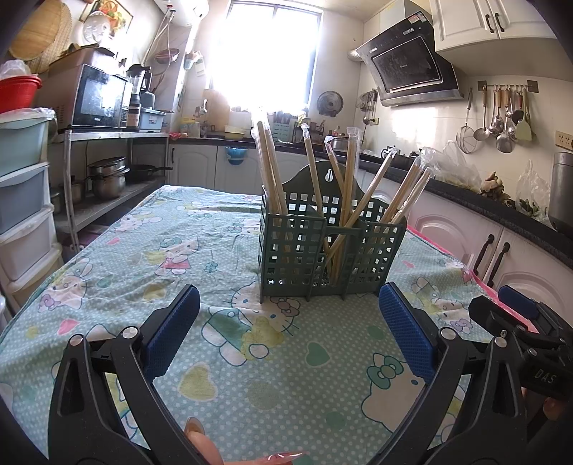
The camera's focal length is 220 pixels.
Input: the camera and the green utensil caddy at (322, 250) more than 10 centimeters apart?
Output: yes
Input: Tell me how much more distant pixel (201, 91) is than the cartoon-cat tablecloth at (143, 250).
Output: 158.6 centimeters
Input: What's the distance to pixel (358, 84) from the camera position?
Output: 208.2 centimeters
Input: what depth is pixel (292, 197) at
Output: 29.2 centimeters
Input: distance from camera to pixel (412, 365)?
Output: 6.5 centimeters
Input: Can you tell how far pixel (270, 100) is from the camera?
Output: 211.7 centimeters
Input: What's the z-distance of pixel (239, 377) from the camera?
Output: 14.9 centimeters
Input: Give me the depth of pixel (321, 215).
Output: 24.9 centimeters
